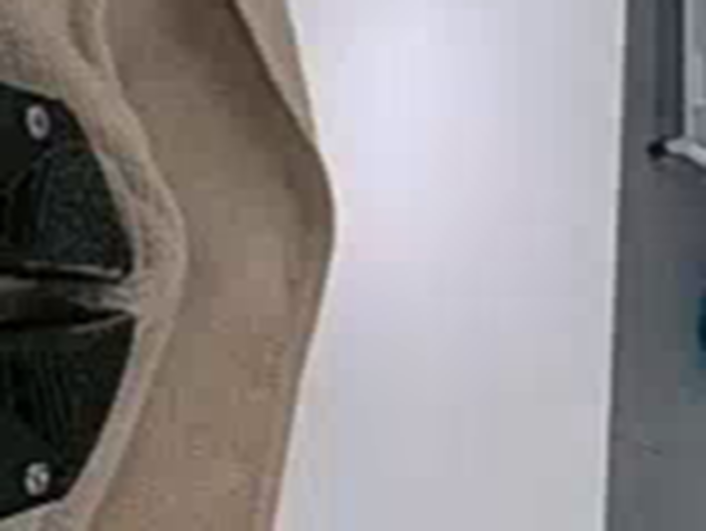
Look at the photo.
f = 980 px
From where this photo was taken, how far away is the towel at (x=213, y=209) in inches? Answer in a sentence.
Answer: The camera is separated from the towel at (x=213, y=209) by 15.5 inches.
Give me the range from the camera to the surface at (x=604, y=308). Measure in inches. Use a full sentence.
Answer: The distance between the camera and the surface at (x=604, y=308) comes out to 21.5 inches.
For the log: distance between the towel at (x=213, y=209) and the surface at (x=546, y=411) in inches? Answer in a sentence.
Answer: The towel at (x=213, y=209) and the surface at (x=546, y=411) are 8.3 inches apart.
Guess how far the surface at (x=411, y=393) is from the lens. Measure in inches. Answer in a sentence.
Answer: Measured from the camera, the surface at (x=411, y=393) is 17.9 inches away.
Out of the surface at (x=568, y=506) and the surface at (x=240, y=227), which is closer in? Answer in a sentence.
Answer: Of the surface at (x=240, y=227) and the surface at (x=568, y=506), the one nearer the lens is the surface at (x=240, y=227).
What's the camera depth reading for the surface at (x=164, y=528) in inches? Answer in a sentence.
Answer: The camera sees the surface at (x=164, y=528) at a depth of 14.1 inches.
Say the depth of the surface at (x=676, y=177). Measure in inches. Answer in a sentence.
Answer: The surface at (x=676, y=177) has a depth from the camera of 83.0 inches.
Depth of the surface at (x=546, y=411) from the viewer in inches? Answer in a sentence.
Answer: From the viewpoint of this photo, the surface at (x=546, y=411) is 19.7 inches away.
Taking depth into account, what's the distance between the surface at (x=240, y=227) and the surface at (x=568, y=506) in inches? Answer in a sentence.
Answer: The surface at (x=240, y=227) and the surface at (x=568, y=506) sit about 9.0 inches from each other.
